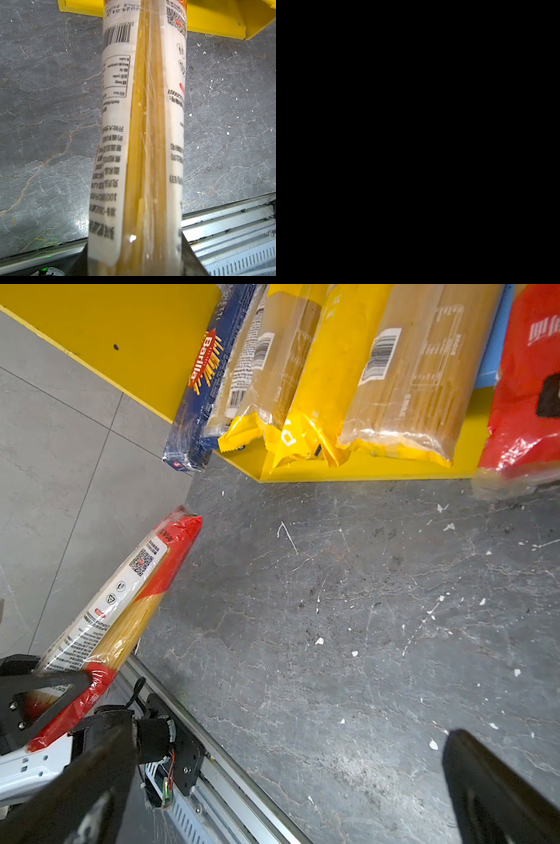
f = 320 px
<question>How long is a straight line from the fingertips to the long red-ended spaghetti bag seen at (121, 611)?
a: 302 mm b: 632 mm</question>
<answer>a</answer>
